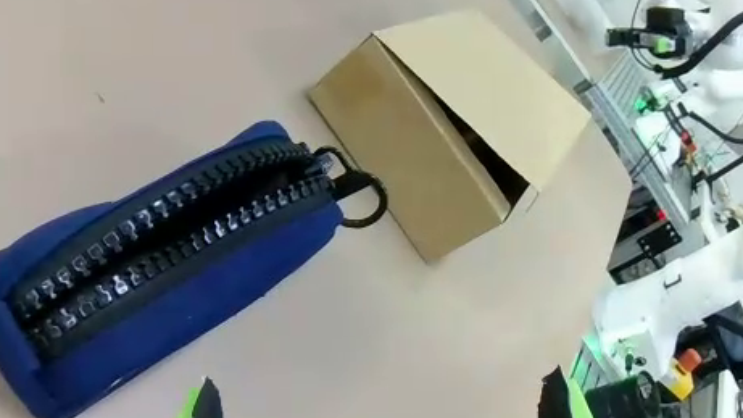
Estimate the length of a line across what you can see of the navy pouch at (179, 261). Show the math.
Actual span ≈ 6.9 cm
Opposite edges: (136, 191), (218, 322)
Span in pixels = sqrt((218 - 136)^2 + (322 - 191)^2) = 155 px
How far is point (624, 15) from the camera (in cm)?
292.3
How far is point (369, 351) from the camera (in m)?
0.41
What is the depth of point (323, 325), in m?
0.40
